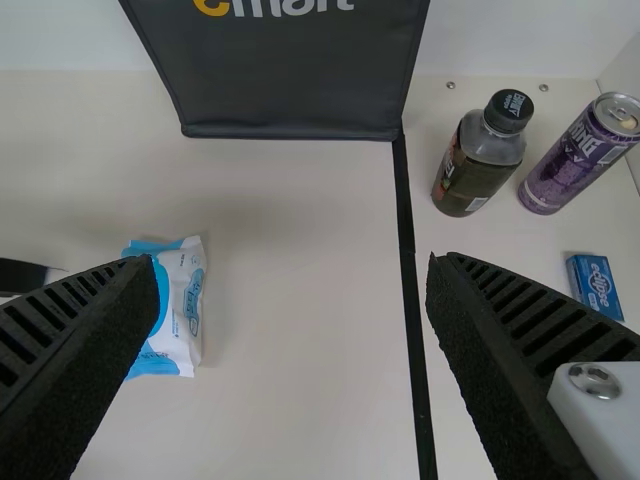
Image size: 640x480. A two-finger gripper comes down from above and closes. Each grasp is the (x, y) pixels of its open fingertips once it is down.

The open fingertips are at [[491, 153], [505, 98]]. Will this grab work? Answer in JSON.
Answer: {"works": true}

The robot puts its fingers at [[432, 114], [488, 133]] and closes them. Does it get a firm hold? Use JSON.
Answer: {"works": false, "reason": "finger_hits_object"}

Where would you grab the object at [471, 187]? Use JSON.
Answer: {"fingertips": [[464, 103], [525, 155]]}

